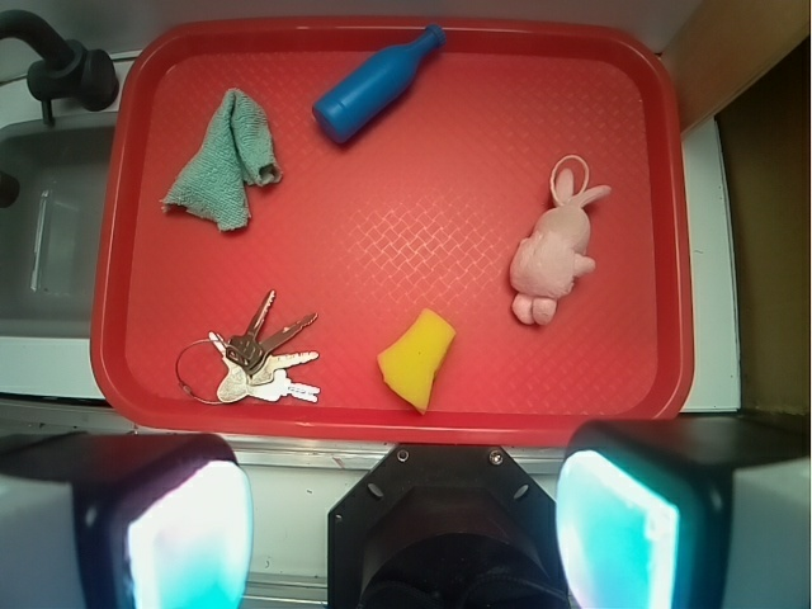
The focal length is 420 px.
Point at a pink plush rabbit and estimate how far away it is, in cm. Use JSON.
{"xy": [555, 250], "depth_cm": 28.1}
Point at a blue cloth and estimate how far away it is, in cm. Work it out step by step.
Location: (226, 163)
Opposite edges: (204, 219), (265, 114)
Apparent size = √((265 - 204)² + (219 - 114)²) = 121 px
True size ≈ 9.1 cm
Distance = focal length × true size / apparent size = 420 × 9.1 / 121 = 31.6 cm
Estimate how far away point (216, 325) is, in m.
0.307
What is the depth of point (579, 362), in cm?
30.1
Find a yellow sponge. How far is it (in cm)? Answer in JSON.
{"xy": [416, 359], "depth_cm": 28.4}
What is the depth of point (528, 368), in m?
0.301
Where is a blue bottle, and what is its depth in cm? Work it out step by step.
Location: (368, 86)
Opposite edges: (367, 61), (397, 98)
Apparent size = √((397 - 367)² + (98 - 61)²) = 48 px
True size ≈ 3.4 cm
Distance = focal length × true size / apparent size = 420 × 3.4 / 48 = 29.8 cm
